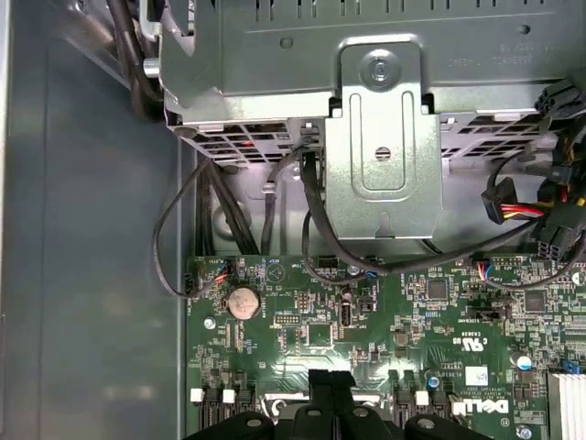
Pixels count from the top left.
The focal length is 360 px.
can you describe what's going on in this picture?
it's a view down into an open dell computer, with a green circuit board at the bottom and a silver metal cage across the top. black cables run between them, and some connectors with coloured wires hang on the right. a black gripper pokes in at the bottom edge.
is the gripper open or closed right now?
looks closed
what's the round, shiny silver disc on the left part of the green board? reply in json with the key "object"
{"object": "coin cell battery"}
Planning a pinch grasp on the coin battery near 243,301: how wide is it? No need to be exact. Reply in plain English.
Probably around 2 centimetres.
